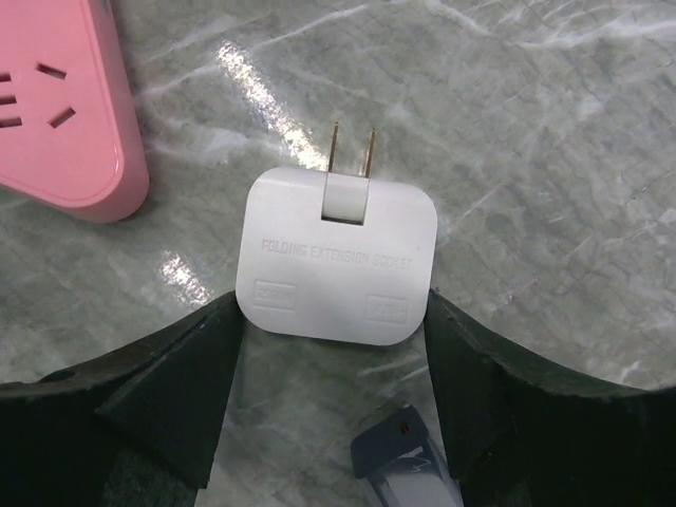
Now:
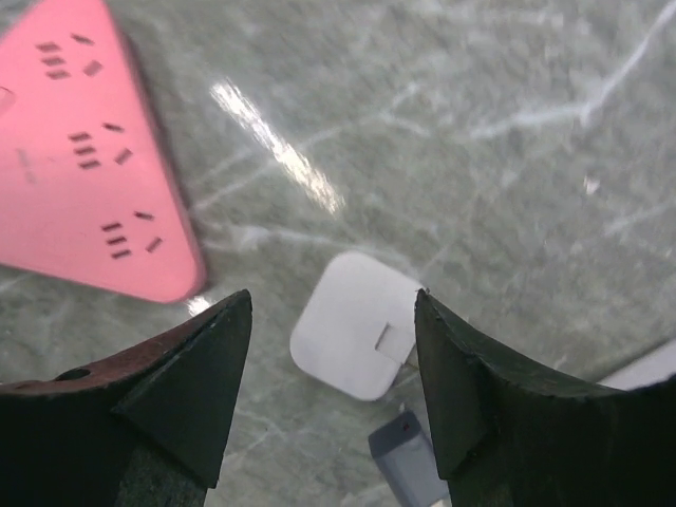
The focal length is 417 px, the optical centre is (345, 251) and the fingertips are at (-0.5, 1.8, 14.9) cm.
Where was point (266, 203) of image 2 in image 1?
[248, 99]
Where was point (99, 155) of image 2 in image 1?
out of view
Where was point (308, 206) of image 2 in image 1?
[306, 110]
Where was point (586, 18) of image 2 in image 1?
out of view
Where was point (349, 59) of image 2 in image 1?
out of view
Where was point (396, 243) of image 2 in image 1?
[424, 178]
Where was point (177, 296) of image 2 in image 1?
[88, 200]
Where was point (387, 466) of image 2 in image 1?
[375, 486]
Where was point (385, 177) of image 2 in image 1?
[418, 85]
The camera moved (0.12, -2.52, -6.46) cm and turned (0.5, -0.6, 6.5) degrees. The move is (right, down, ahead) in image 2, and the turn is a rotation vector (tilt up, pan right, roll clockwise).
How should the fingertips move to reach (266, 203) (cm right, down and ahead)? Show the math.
Match in image 1: (248, 99)
Lens distortion: small
With the camera's turn undone = (248, 99) rotated by (-0.5, 0.6, -6.5) degrees = (237, 115)
Parallax in y = 115 - 203 = -88 px
Pixels from centre = 115 - 251 = -136 px
Depth = (focal length × move down - pixels from centre × move ahead) / parallax = (417 × (-2.52) - (-136) × (-6.46)) / (-88) = (-1050.84 - 878.56) / (-88) = -1929.4 / (-88) = 21.9 cm
Right of the camera = (x - centre x) × depth / focal length = (266 - 345) × 21.9 / 417 = -4.1 cm
Down from the camera = (y - centre y) × depth / focal length = (203 - 251) × 21.9 / 417 = -2.5 cm
From the fingertips = (right, down, depth) - fingertips = (-4.1, -2.5, 21.9) - (-0.5, 1.8, 14.9) = (-3.6, -4.3, 7.0) cm
Between the fingers? no
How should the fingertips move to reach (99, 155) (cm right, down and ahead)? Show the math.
Match in image 1: out of view, so can't triangulate
Estimated depth ≈ 18.2 cm
Right of the camera ≈ -10.9 cm
Down from the camera ≈ -4.2 cm
From the fingertips = (right, down, depth) - fingertips = (-10.9, -4.2, 18.2) - (-0.5, 1.8, 14.9) = (-10.4, -6.0, 3.3) cm
Between the fingers? no
